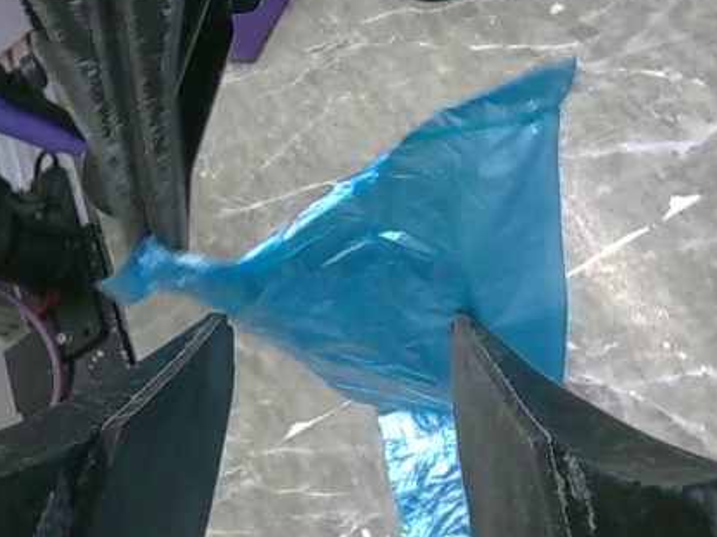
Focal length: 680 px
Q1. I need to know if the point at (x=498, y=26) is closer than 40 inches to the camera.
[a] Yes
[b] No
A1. [a] Yes

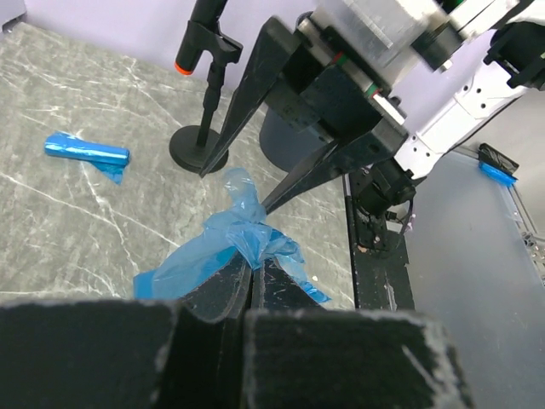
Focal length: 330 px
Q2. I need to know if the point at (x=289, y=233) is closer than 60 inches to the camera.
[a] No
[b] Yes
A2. [b] Yes

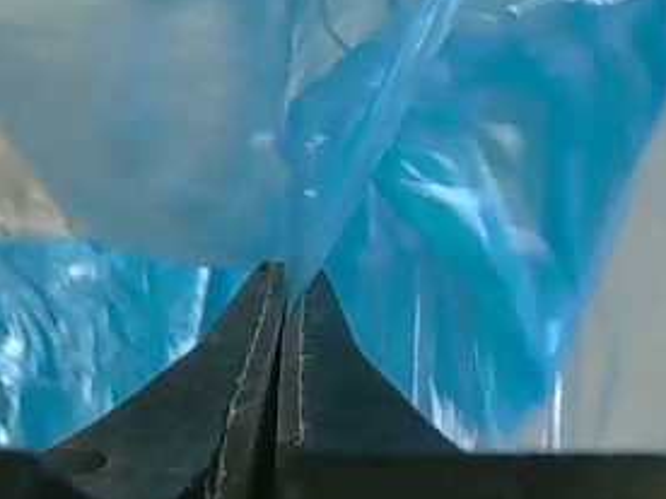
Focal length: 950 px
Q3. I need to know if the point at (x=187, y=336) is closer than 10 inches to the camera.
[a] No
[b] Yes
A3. [a] No

